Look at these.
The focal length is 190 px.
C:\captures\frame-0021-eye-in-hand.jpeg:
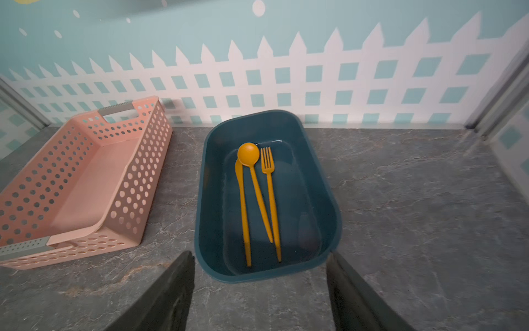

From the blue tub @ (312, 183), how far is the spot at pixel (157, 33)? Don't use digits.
Thirty-nine centimetres

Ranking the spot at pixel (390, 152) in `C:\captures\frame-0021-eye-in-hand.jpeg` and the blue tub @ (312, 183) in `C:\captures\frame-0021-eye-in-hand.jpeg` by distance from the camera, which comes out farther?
The spot at pixel (390, 152) in `C:\captures\frame-0021-eye-in-hand.jpeg`

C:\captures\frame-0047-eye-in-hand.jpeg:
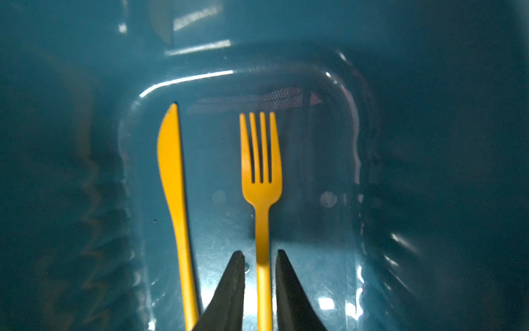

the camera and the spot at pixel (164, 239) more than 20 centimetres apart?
Nope

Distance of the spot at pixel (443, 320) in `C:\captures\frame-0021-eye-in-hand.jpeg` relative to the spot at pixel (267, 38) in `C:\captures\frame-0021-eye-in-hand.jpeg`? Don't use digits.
Forty-two centimetres

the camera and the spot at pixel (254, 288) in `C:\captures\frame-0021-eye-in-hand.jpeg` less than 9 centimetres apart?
Nope

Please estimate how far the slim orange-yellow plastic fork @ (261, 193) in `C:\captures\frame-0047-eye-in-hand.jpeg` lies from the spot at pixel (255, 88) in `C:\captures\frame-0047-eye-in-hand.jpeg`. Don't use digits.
Five centimetres

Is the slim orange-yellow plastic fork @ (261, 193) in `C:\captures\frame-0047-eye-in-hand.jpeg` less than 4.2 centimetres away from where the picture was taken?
Nope

